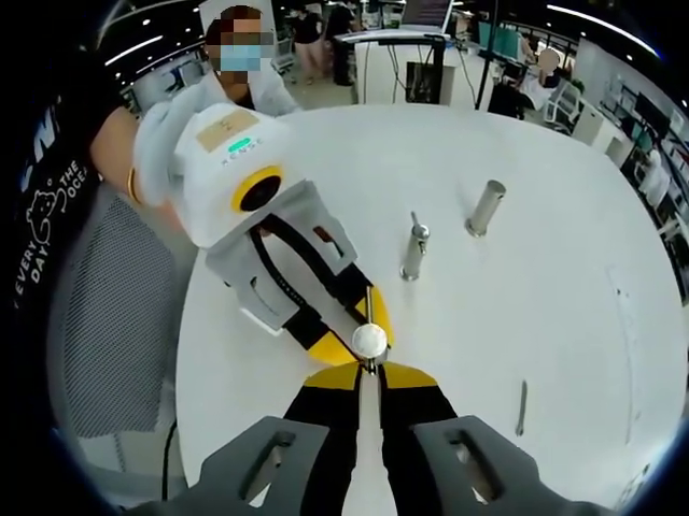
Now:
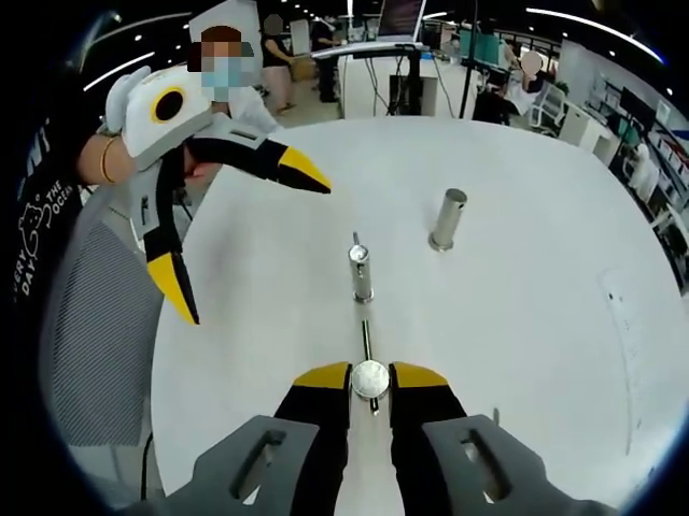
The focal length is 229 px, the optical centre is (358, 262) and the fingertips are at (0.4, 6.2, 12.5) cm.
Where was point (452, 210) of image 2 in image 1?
[491, 200]
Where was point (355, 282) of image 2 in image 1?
[407, 259]
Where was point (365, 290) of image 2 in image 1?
[412, 268]
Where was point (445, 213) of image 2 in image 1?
[484, 202]
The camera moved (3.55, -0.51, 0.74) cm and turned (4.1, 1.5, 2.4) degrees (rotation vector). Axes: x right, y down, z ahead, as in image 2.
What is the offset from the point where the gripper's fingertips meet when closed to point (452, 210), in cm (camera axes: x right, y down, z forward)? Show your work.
Same point in image 1: (491, 200)
Lens distortion: too large to triangulate
Estimated depth ~ 17.7 cm
Right of the camera ~ 7.9 cm
Down from the camera ~ -4.4 cm
Offset = (right, down, depth) - fingertips = (7.9, -4.4, 17.7) - (0.4, 6.2, 12.5) = (7.5, -10.6, 5.2) cm
Between the fingers? no
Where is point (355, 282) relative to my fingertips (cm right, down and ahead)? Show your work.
Same point in image 1: (407, 259)
Lens distortion: small
Corrected for the turn = (407, 259) rotated by (-4.1, -1.5, -2.4) degrees = (401, 273)
Shift in x = 401 - 355 = 46 px
Pixels from centre = 401 - 358 = 43 px
Depth = (focal length * move right - pixels from centre * move ahead) / shift = (229 * 3.55 - 43 * 0.74) / 46 = (812.95 - 31.82) / 46 = 781.13 / 46 = 17.0 cm
Right of the camera = (x - centre x) * depth / focal length = (355 - 358) * 17.0 / 229 = -0.2 cm
Down from the camera = (y - centre y) * depth / focal length = (282 - 262) * 17.0 / 229 = 1.5 cm
Offset = (right, down, depth) - fingertips = (-0.2, 1.5, 17.0) - (0.4, 6.2, 12.5) = (-0.6, -4.7, 4.5) cm
Between the fingers? no
